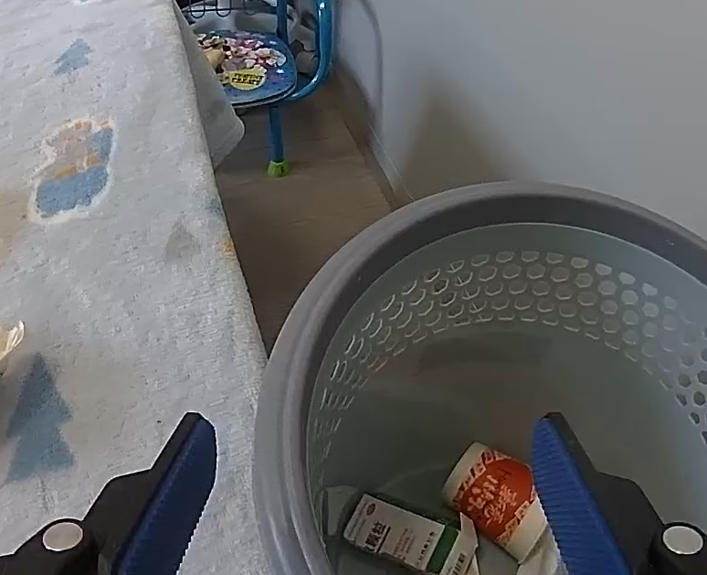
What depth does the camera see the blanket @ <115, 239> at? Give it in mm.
In camera coordinates, the blanket @ <115, 239> has a depth of 256 mm.
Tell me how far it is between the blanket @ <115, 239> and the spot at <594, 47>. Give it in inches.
A string stretched from the blanket @ <115, 239> to the spot at <594, 47> would measure 15.2 in.
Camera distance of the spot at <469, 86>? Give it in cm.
The estimated depth of the spot at <469, 86> from the camera is 61.4 cm.
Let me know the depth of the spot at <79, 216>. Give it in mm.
The depth of the spot at <79, 216> is 264 mm.
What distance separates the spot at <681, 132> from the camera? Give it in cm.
Relative to the camera, the spot at <681, 132> sits at a depth of 34.1 cm.
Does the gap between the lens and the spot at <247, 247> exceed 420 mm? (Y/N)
Y.
